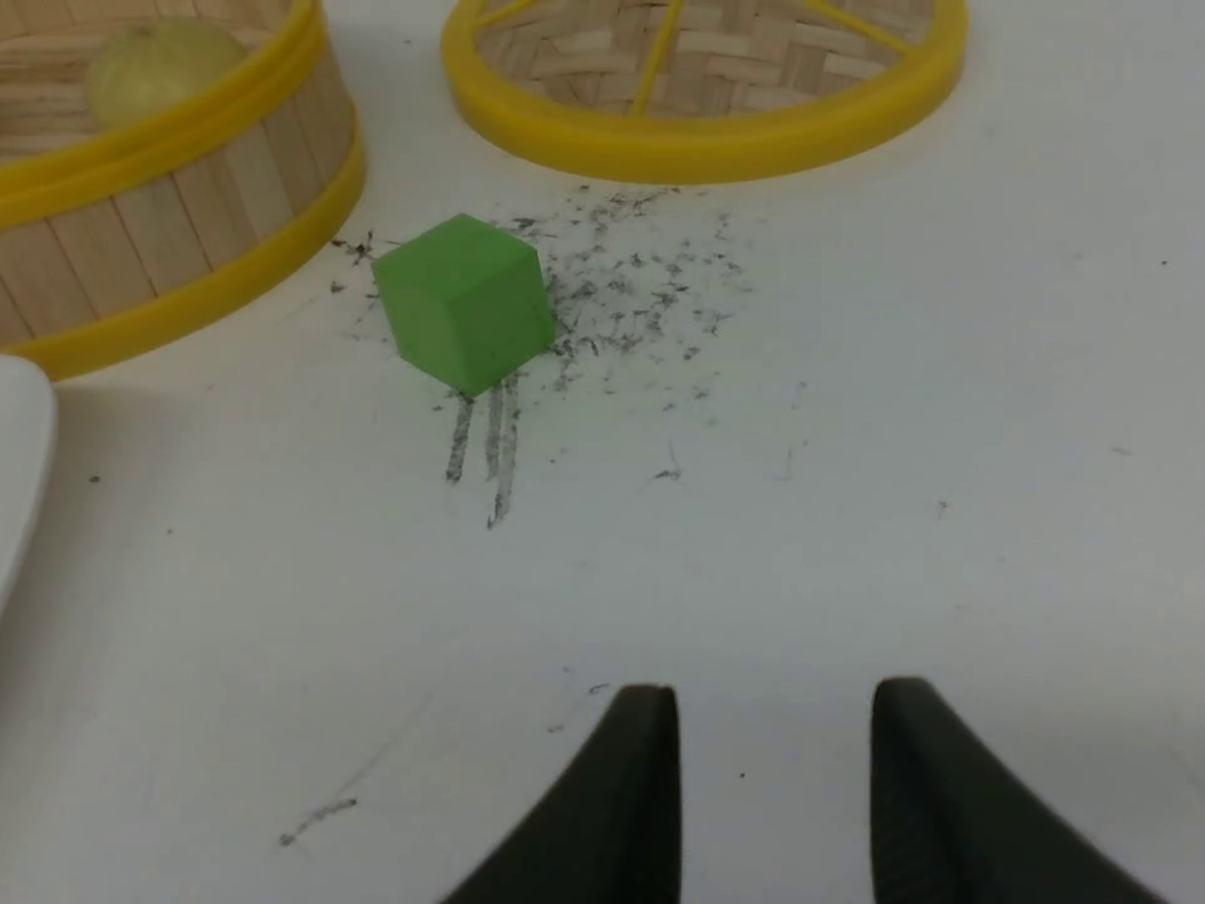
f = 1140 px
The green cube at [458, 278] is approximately 4.9 cm in width.
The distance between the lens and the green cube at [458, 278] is 31.4 cm.
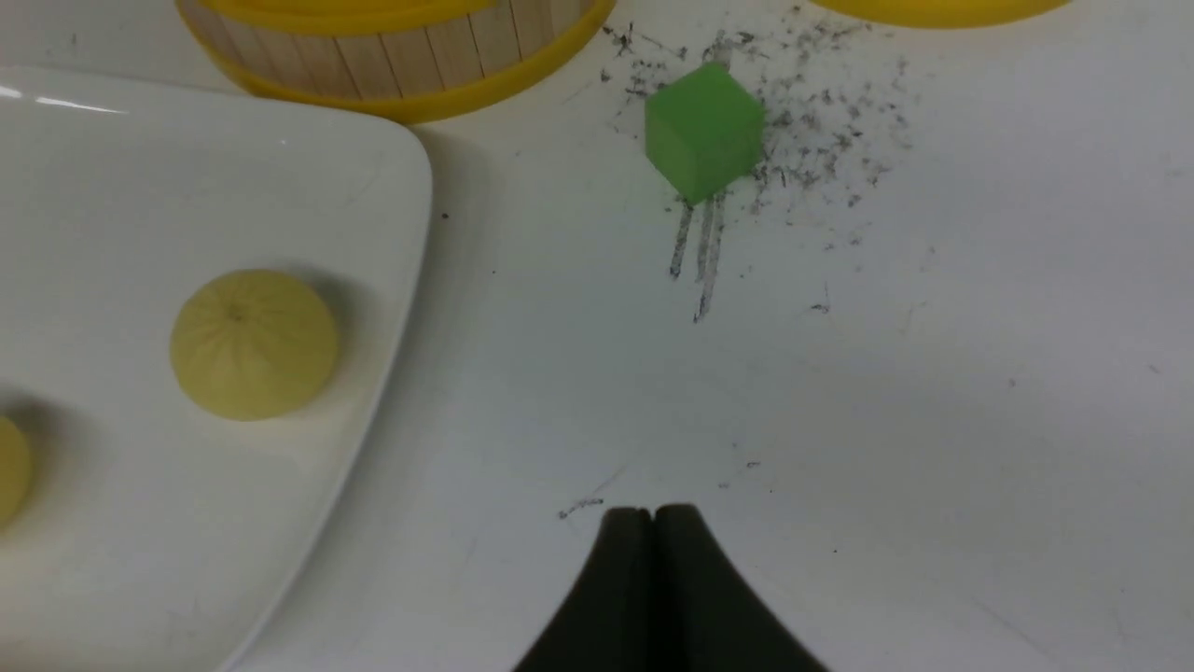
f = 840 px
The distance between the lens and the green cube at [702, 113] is 32.5 cm.
